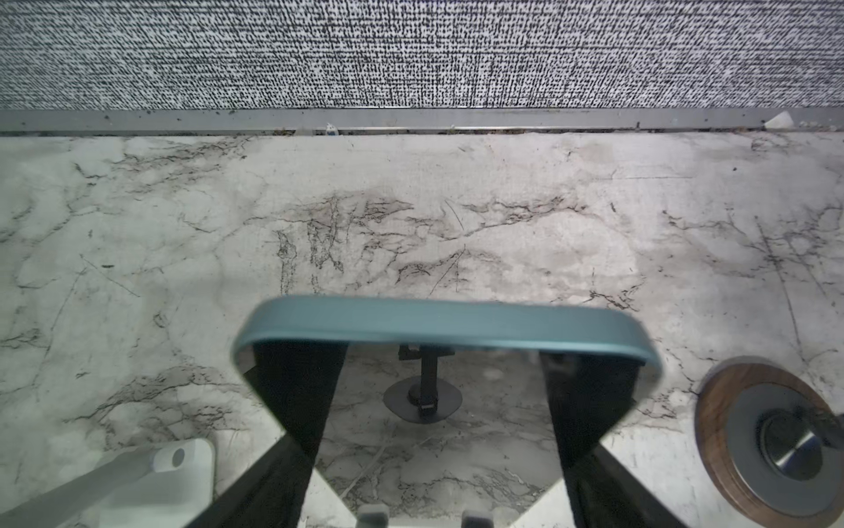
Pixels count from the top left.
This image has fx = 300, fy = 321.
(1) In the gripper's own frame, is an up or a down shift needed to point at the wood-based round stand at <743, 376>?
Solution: Down.
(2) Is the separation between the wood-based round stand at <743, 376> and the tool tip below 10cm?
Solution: Nope.
